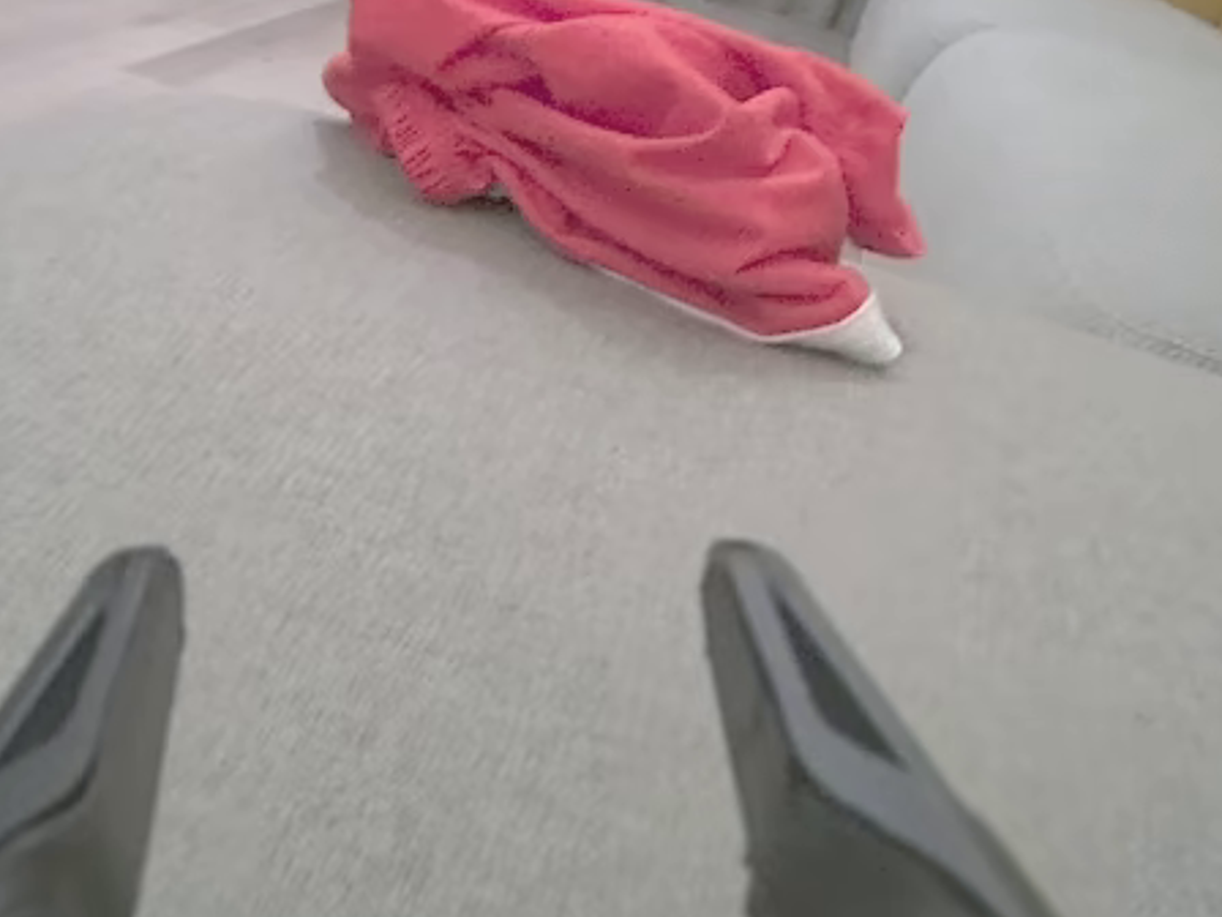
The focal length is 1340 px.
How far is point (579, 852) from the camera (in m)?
0.22
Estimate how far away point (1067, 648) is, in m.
0.28
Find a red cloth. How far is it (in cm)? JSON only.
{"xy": [691, 146], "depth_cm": 36.6}
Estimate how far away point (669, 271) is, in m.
0.41
